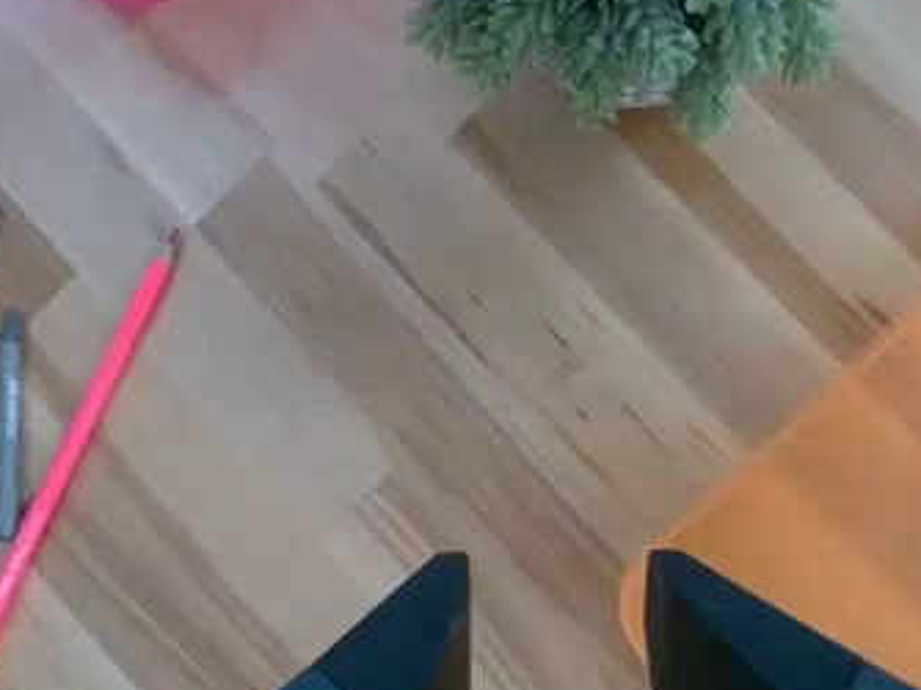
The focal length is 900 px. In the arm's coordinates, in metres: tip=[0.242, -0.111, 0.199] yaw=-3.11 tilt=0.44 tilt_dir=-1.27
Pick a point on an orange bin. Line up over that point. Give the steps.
Orange bin: pixel (908, 462)
Spot straight below the gripper: (588, 525)
Offset right in the image ~ 0.110 m
Offset up in the image ~ 0.023 m
Image right, in the arm's axes = (cos(yaw), sin(yaw)) = (cos(-3.11), sin(-3.11)) = (-1.000, -0.032)
Image up, in the arm's axes = (-sin(yaw), cos(yaw)) = (0.032, -1.000)
Move = offset right * image right + offset up * image up = 0.110 * (-1.000, -0.032) + 0.023 * (0.032, -1.000) = (-0.109, -0.027) m
New position = tip + move = (0.242, -0.111) + (-0.109, -0.027) = (0.133, -0.138) m
Length of the move = sqrt((-0.109)**2 + (-0.027)**2) = 0.112 m
Already lined up (within 0.02 m)? 0.112 >= 0.02, so no
